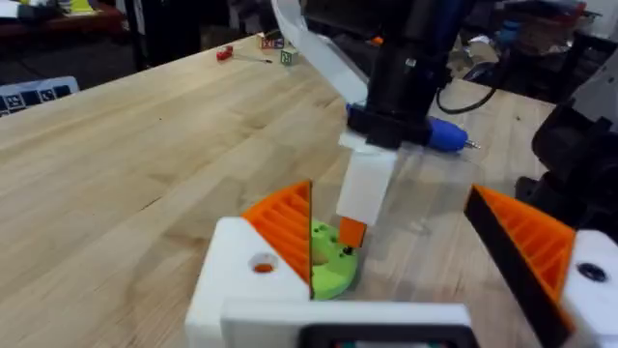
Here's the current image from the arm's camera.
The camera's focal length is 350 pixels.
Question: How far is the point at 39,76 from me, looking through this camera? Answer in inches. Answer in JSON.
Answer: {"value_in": 103.1}

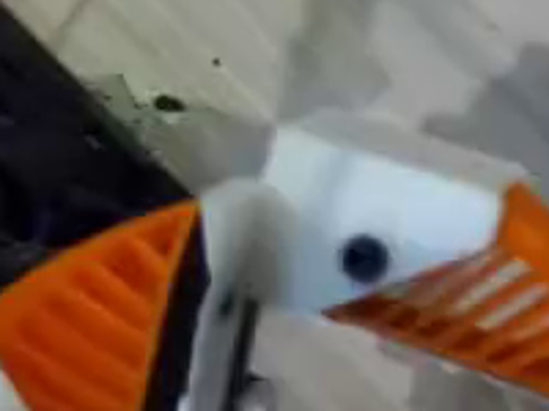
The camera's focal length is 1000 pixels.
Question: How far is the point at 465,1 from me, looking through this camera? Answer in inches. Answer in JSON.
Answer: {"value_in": 14.5}

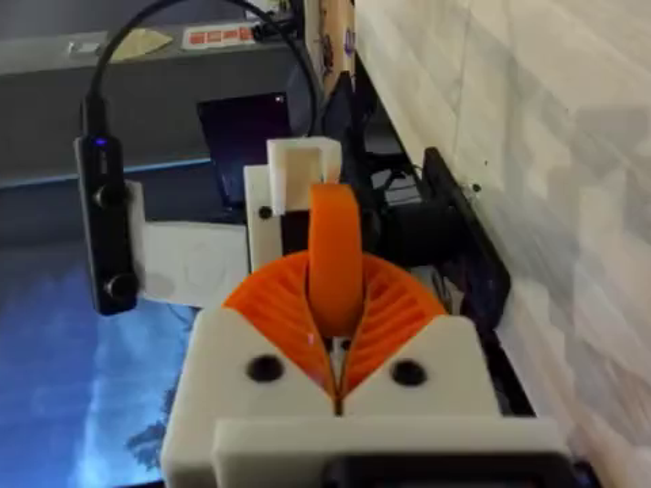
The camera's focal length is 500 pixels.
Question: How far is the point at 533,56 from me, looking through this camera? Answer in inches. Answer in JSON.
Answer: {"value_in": 12.5}

